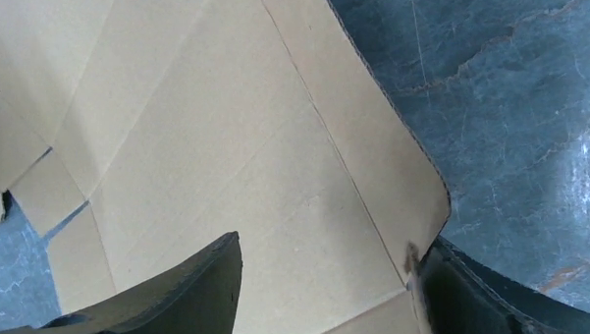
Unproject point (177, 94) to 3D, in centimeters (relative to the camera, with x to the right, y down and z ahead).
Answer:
(-7.7, -4.7, 29.3)

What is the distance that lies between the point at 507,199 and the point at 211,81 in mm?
186

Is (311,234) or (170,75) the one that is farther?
(170,75)

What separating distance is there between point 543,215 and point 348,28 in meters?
0.140

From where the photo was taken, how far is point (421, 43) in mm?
215

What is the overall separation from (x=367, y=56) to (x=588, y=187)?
127mm

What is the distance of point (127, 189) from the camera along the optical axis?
341mm

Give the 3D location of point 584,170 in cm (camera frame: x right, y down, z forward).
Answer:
(13.5, 0.1, 18.5)

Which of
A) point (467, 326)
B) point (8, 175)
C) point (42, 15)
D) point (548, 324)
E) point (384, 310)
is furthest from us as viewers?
point (8, 175)

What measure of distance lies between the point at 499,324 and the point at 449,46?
16.6cm

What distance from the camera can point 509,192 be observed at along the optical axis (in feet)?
0.667

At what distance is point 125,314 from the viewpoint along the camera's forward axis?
80mm

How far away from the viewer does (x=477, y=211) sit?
0.697 ft

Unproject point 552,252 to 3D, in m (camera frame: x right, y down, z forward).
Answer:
(0.128, 0.042, 0.197)

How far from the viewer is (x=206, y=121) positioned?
282mm

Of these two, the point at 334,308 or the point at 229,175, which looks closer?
the point at 334,308

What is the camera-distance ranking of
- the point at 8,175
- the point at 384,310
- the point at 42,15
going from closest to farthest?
the point at 384,310 → the point at 42,15 → the point at 8,175

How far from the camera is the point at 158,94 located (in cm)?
30.3

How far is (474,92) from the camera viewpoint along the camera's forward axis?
0.674ft

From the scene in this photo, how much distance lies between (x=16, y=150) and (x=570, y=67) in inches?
16.95

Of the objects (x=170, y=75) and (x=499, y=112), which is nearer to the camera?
(x=499, y=112)

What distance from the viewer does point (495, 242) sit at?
0.210 metres

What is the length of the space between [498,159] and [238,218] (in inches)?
6.36
